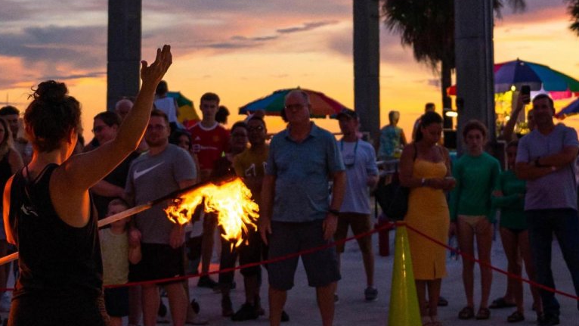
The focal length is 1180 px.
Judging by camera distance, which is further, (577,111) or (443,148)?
(577,111)

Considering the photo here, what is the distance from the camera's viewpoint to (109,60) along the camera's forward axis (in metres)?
17.7

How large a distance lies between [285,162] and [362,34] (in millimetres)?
14733

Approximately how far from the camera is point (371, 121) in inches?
930

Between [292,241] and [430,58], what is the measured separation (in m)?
38.8

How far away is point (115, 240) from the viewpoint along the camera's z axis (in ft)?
28.3

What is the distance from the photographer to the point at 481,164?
10.3 m

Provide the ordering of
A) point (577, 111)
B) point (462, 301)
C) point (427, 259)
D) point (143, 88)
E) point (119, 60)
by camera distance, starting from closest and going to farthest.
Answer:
point (143, 88), point (427, 259), point (462, 301), point (119, 60), point (577, 111)

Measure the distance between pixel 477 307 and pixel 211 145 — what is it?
3.23m

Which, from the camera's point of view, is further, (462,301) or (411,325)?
(462,301)

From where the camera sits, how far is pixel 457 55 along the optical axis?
48.9 feet

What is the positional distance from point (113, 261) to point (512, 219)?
370 centimetres

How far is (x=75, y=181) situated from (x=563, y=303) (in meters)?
7.65

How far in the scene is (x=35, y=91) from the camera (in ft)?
14.8

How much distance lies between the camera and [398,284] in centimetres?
817

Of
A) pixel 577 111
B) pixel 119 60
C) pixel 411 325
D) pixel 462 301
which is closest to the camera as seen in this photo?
pixel 411 325

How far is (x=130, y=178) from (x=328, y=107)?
17346mm

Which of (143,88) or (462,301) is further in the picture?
(462,301)

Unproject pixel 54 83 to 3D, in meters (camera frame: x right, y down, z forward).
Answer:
(-0.91, -0.31, 4.52)

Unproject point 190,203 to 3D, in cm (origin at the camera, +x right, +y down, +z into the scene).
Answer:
(-50, 20, 586)

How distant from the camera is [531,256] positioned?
9962 millimetres

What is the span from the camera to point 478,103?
582 inches

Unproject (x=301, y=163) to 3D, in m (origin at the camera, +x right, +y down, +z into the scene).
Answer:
(0.09, 0.01, 8.76)
